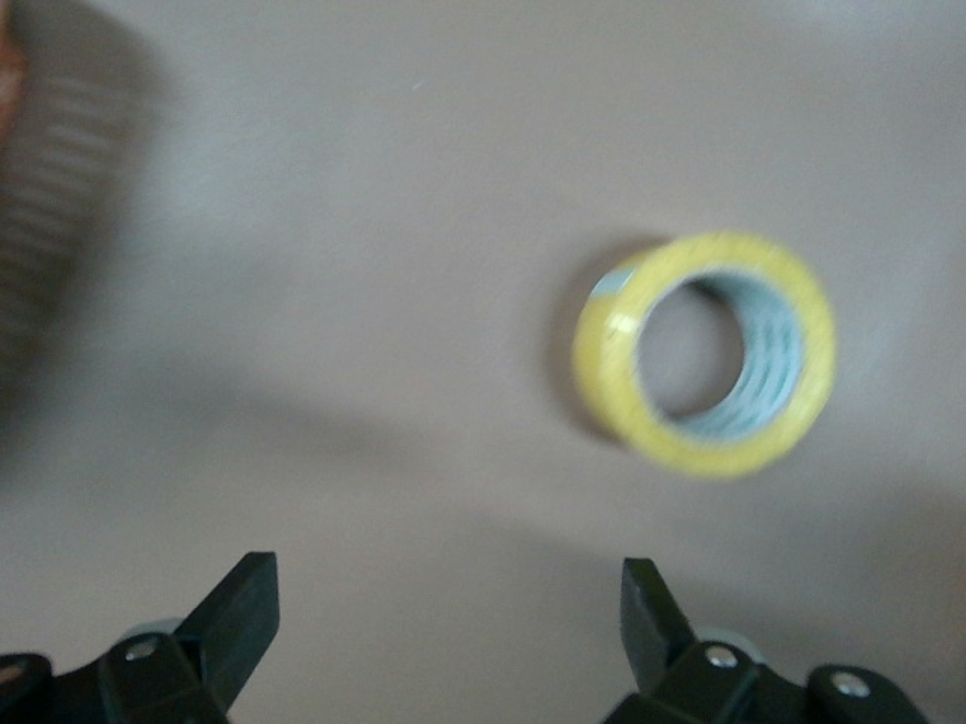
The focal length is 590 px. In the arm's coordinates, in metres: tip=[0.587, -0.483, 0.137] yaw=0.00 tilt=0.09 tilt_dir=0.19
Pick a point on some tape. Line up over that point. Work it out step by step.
Tape: pixel (773, 294)
Spot straight below the gripper: (443, 471)
Error right in the image ≈ 0.154 m
Error up in the image ≈ 0.086 m
Image right, in the arm's axes = (cos(yaw), sin(yaw)) = (cos(0.00), sin(0.00)) = (1.000, 0.000)
Image up, in the arm's axes = (-sin(yaw), cos(yaw)) = (0.000, 1.000)
Move = error right * image right + error up * image up = 0.154 * (1.000, 0.000) + 0.086 * (0.000, 1.000) = (0.154, 0.086) m
New position = tip + move = (0.587, -0.483) + (0.154, 0.086) = (0.741, -0.397) m
Length of the move = sqrt(0.154^2 + 0.086^2) = 0.176 m
Lined up already (within 0.02 m)? 0.176 >= 0.02, so no
